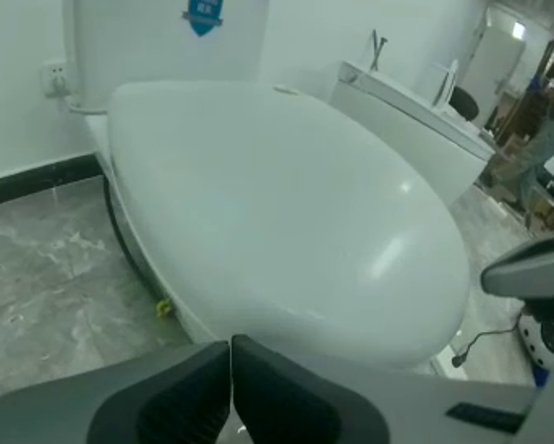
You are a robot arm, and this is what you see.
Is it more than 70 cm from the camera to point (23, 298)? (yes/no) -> No.
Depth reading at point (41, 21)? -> 31 cm.
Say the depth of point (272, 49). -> 90 cm.
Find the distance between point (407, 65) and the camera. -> 186 cm.
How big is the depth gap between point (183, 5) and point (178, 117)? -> 5 cm.
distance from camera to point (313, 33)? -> 98 cm.
